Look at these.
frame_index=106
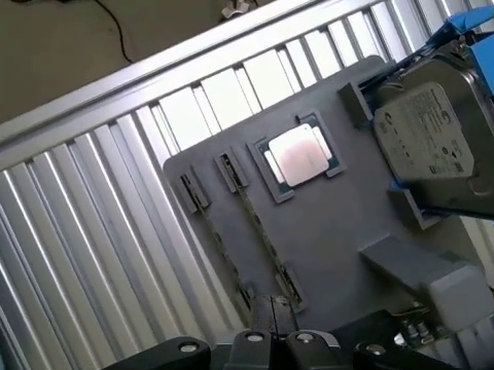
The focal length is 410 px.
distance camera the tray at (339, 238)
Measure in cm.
34.5
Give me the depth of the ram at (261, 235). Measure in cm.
34.3
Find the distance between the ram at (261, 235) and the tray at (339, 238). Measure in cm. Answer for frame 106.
6.6
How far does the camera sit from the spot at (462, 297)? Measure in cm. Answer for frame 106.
20.9
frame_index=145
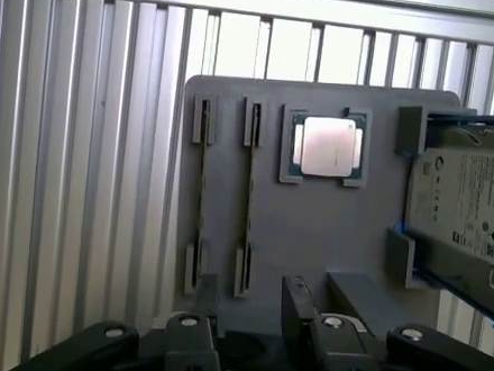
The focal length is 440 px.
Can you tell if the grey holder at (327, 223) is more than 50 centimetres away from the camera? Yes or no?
No.
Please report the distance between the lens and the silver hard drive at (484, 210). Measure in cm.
25.3
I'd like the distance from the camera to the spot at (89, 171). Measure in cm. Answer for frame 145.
33.7
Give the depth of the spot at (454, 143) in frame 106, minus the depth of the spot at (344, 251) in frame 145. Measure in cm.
-11.5
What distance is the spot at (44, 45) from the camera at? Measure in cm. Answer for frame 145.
32.2
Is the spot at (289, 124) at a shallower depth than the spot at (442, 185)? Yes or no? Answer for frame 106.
No.
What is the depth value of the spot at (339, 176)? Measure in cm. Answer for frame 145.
32.9
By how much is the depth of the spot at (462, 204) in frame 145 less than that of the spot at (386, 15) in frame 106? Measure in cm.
7.8
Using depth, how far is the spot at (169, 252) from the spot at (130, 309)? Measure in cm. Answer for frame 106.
6.2
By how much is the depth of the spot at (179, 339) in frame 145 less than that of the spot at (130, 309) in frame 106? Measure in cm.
25.3
